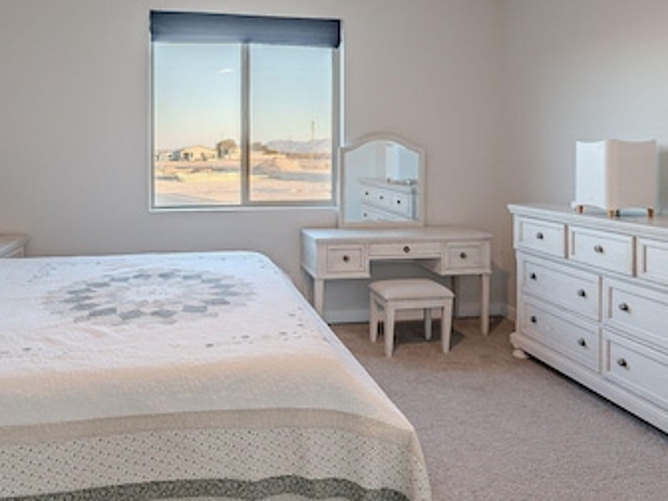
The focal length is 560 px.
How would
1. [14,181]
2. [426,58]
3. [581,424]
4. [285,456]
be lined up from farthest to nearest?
[426,58], [14,181], [581,424], [285,456]

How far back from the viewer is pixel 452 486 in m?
2.41

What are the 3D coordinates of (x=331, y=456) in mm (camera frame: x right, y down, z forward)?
(-19, 555, 1638)

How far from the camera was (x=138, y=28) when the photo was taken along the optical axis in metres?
3.82

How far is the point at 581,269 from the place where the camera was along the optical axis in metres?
3.26

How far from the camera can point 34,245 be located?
388 centimetres

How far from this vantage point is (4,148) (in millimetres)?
3715

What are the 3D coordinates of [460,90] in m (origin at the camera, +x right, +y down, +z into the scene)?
(1.01, -1.32, 4.59)

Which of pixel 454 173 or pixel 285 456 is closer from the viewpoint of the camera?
pixel 285 456

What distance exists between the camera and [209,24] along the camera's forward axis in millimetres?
3969

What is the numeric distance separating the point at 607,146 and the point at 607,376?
1.19 meters

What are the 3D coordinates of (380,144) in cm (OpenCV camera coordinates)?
(36, -87, 449)

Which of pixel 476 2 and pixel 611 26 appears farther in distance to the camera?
pixel 476 2

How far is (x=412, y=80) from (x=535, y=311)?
1977mm

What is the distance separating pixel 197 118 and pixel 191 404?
10.0ft

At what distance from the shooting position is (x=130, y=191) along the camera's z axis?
4.00 meters

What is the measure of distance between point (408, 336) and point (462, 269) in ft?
2.03

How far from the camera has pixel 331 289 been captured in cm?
448

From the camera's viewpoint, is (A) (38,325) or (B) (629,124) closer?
(A) (38,325)

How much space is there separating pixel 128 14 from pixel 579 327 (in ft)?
11.6

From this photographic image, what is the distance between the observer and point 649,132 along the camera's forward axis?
10.9 ft

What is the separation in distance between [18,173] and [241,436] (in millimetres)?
3131

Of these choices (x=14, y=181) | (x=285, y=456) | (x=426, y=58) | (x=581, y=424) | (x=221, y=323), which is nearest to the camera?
(x=285, y=456)
